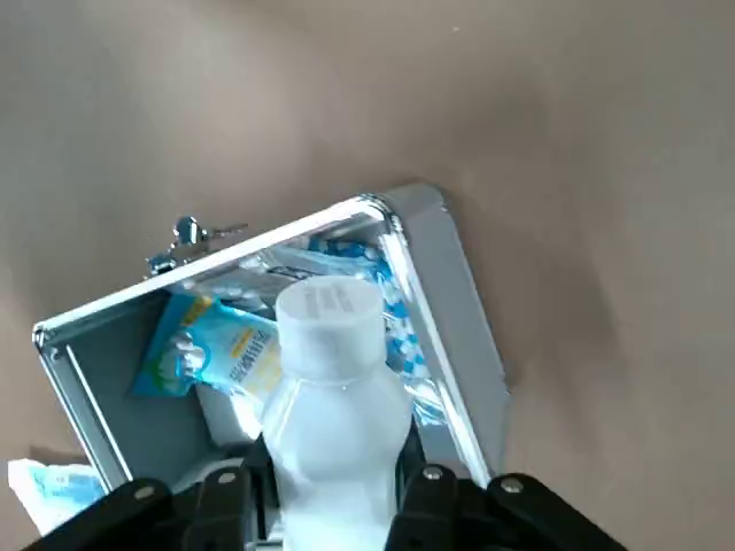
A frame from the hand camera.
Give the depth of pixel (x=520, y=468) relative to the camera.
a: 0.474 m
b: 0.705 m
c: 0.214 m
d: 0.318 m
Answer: d
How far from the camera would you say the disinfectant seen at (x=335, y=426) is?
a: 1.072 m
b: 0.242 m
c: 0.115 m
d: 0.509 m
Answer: c
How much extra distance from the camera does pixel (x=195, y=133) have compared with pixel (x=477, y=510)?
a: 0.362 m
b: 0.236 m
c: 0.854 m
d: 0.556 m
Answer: b
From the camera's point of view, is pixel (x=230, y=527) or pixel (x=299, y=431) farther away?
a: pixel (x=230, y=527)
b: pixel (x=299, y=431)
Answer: b
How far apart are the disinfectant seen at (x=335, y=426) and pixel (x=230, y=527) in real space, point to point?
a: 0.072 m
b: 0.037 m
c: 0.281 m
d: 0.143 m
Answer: b
